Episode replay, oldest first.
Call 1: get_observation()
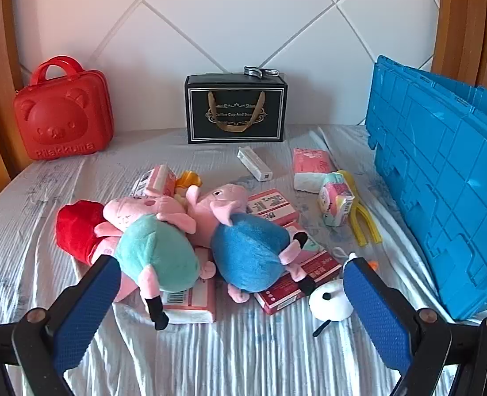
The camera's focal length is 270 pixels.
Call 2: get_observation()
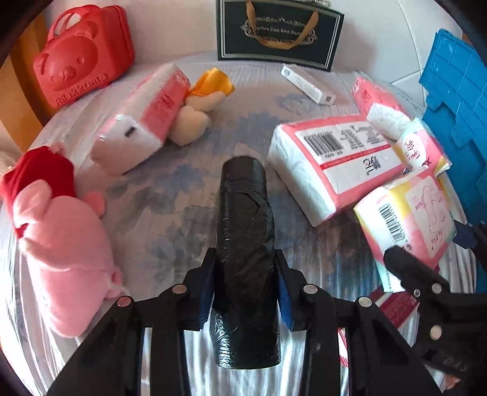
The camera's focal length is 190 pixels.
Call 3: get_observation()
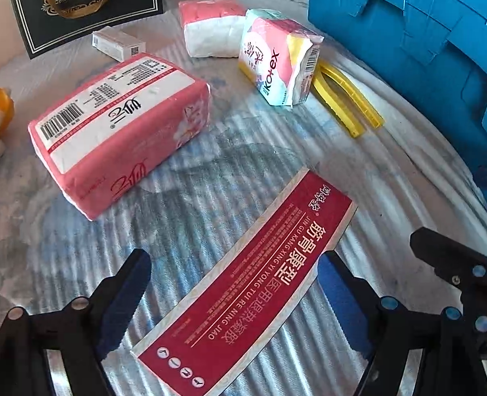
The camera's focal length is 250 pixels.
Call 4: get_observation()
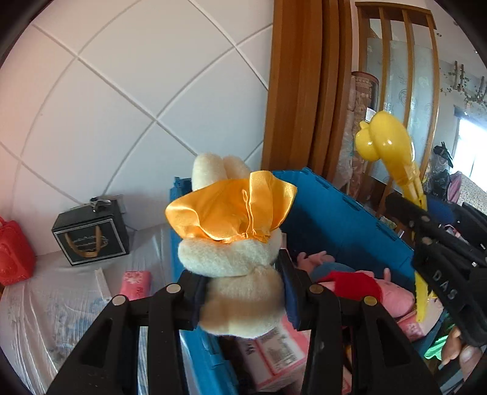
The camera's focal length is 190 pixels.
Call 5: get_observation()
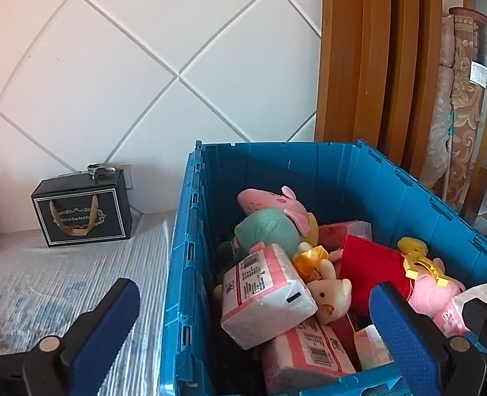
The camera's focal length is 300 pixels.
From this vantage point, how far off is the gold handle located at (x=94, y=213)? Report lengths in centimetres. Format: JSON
{"answer_cm": 75.0}

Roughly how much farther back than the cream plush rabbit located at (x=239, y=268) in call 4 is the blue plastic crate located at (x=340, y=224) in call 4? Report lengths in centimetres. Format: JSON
{"answer_cm": 34.9}

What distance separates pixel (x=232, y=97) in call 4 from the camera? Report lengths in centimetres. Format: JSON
{"answer_cm": 66.1}

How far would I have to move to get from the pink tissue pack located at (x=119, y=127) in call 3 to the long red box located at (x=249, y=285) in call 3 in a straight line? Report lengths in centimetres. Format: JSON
{"answer_cm": 11.2}

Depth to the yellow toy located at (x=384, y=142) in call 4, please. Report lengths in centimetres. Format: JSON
{"answer_cm": 10.3}

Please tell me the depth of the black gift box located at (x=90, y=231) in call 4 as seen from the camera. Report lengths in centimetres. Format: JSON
{"answer_cm": 46.8}

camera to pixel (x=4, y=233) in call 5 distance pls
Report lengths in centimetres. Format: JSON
{"answer_cm": 80.8}

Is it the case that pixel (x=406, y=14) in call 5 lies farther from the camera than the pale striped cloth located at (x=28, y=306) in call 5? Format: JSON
{"answer": true}

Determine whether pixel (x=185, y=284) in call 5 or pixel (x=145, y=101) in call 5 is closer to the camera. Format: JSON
{"answer": "pixel (x=185, y=284) in call 5"}

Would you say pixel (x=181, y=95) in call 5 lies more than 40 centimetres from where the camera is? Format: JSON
{"answer": true}

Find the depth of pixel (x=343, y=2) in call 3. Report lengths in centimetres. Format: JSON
{"answer_cm": 23.3}

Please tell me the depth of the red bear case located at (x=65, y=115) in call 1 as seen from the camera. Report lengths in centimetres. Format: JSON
{"answer_cm": 59.4}

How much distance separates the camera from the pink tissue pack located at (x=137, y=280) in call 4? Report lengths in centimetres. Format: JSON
{"answer_cm": 44.5}

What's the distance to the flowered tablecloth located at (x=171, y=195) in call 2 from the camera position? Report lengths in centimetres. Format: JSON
{"answer_cm": 16.7}

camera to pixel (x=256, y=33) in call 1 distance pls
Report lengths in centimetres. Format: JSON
{"answer_cm": 71.2}

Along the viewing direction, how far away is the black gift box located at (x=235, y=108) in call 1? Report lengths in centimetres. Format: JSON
{"answer_cm": 72.1}

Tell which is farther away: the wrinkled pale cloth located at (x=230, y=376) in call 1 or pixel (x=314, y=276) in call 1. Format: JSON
{"answer": "pixel (x=314, y=276) in call 1"}

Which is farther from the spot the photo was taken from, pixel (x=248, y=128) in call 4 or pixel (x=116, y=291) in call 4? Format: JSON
{"answer": "pixel (x=248, y=128) in call 4"}

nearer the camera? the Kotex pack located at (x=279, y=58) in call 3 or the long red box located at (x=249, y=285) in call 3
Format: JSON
{"answer": "long red box"}

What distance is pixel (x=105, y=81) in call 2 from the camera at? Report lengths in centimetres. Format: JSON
{"answer_cm": 29.4}

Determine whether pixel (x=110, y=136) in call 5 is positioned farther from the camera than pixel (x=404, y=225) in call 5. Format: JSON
{"answer": true}

